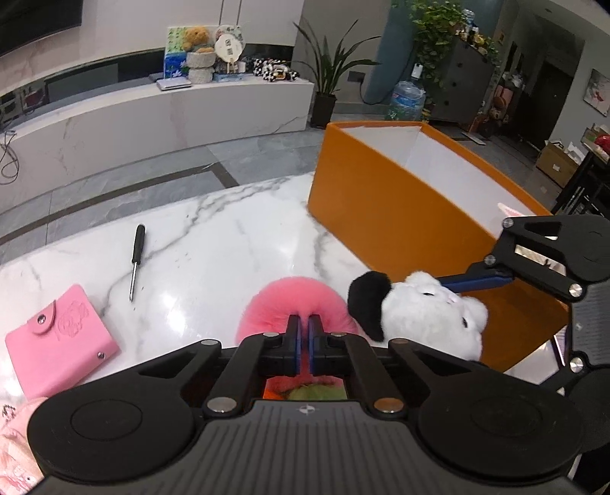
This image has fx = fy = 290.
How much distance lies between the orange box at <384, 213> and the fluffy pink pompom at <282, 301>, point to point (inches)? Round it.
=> 6 in.
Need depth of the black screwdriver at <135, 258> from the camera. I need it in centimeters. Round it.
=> 25 cm.
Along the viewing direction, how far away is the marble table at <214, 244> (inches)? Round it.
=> 11 in.
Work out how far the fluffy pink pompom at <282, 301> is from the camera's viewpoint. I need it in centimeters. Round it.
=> 17 cm.
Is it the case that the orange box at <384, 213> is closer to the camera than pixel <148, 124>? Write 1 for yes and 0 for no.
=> 1
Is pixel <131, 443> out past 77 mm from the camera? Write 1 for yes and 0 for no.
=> 0
